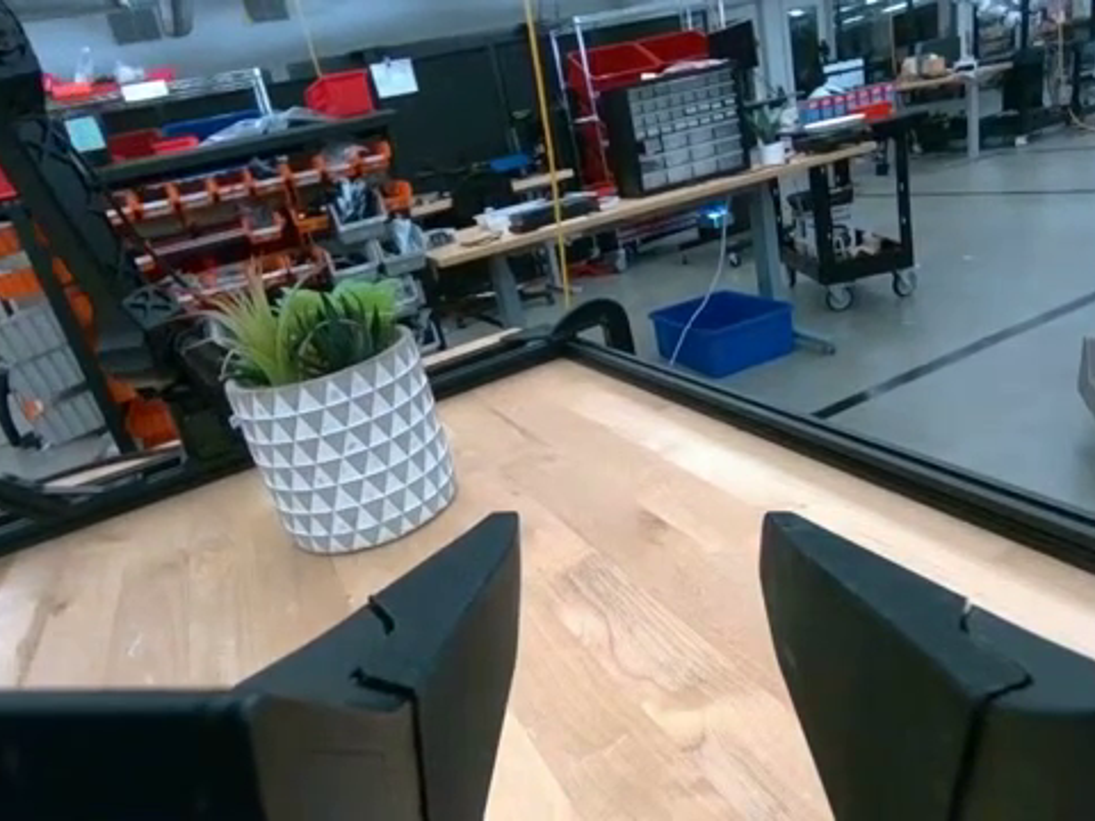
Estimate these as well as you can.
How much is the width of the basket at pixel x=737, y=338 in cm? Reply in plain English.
The basket at pixel x=737, y=338: about 51cm.

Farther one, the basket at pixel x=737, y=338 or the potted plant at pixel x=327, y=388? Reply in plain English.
The basket is further.

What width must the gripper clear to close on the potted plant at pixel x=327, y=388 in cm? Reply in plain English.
It measures about 12cm.

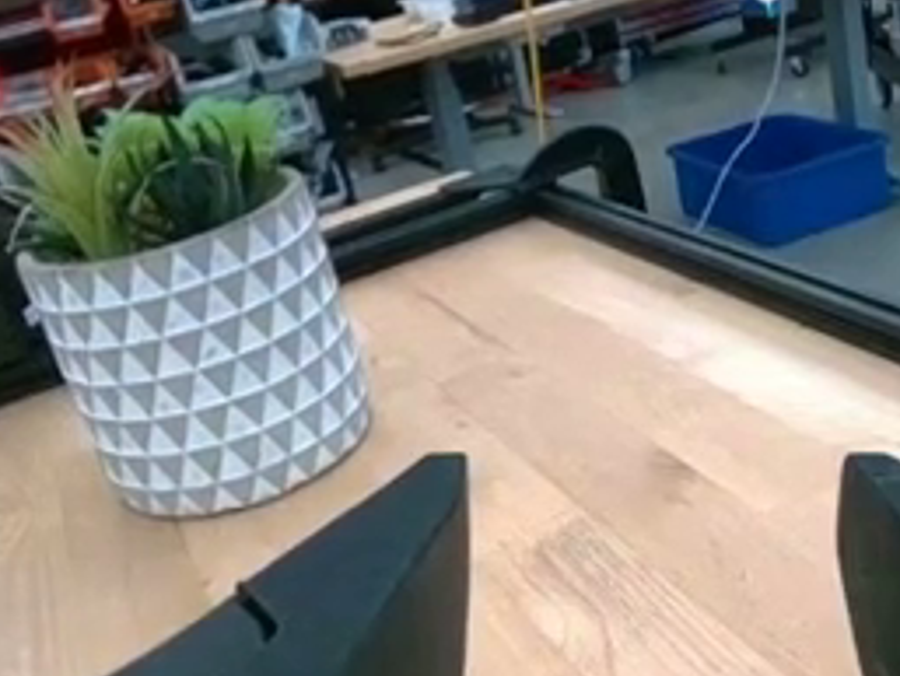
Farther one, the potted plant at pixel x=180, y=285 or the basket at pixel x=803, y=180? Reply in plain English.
The basket is further.

